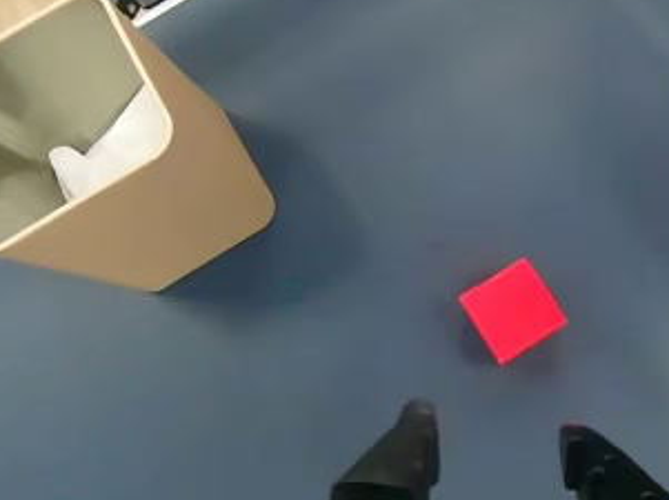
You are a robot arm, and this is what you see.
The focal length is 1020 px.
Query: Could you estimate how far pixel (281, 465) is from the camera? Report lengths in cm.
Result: 24.9 centimeters
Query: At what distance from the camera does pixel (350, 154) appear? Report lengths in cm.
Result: 27.1 centimeters
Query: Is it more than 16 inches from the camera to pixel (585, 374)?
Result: no
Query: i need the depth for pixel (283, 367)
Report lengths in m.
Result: 0.257 meters
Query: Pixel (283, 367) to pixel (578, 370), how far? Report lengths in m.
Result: 0.074 meters
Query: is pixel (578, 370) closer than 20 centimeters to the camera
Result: no
